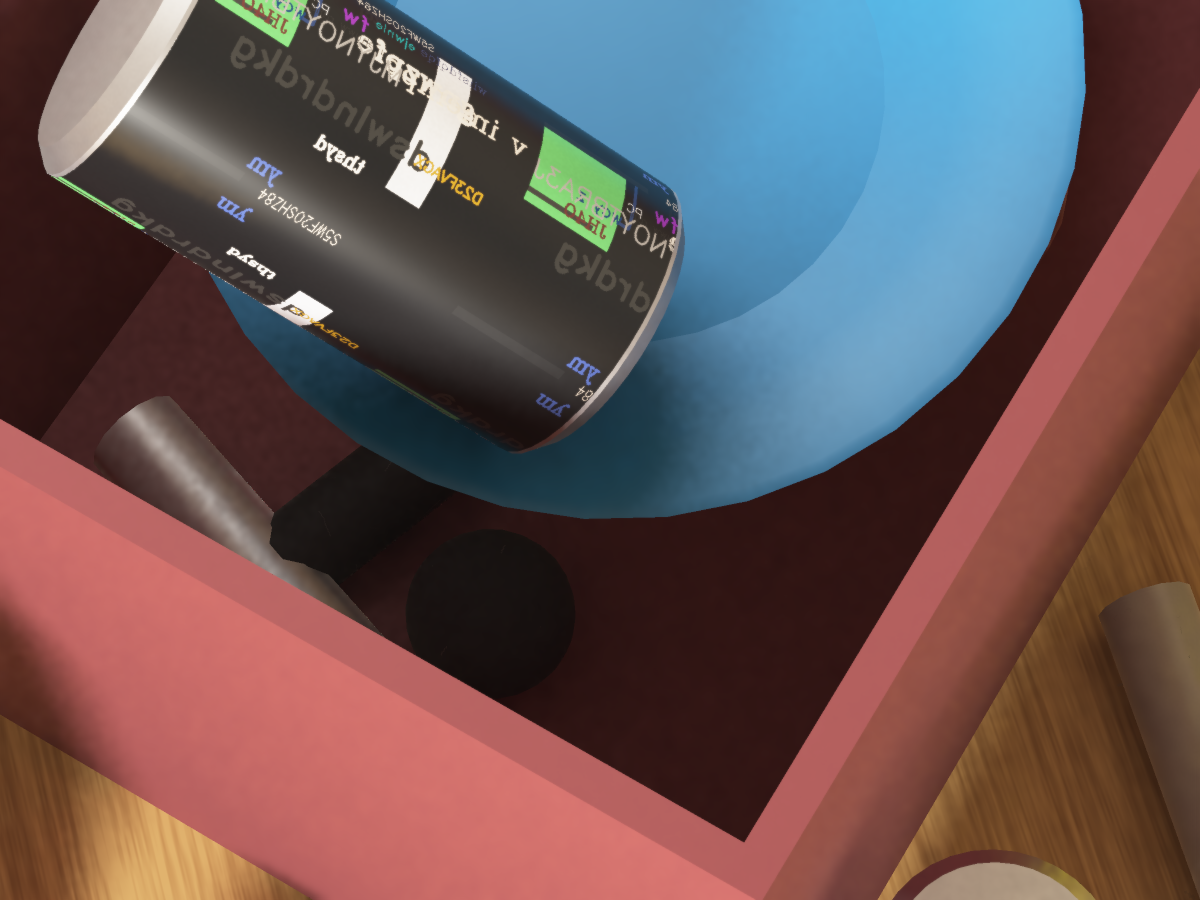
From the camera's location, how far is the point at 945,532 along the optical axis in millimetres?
640

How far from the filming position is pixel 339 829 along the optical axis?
0.76 metres

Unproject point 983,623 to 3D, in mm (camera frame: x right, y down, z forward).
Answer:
(84, 38, 732)

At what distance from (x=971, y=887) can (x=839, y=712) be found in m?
0.09

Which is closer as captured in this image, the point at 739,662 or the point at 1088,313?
the point at 1088,313

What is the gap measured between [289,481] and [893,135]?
0.22 m

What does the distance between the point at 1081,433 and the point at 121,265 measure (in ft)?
0.93

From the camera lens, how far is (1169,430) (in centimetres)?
88.8

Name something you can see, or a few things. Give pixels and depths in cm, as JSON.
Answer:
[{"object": "ball", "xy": [491, 611], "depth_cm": 82.3}]

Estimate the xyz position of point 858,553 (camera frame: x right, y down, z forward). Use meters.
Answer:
(0.067, 0.027, 0.872)

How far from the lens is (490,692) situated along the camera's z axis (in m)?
0.83

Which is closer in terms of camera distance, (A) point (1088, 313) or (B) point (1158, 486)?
(A) point (1088, 313)

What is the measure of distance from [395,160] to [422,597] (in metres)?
0.20

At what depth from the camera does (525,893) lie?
0.71 meters

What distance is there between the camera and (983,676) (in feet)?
2.62

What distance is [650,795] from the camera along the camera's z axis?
24.43 inches

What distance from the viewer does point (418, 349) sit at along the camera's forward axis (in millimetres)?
678

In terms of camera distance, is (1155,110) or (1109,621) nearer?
(1109,621)
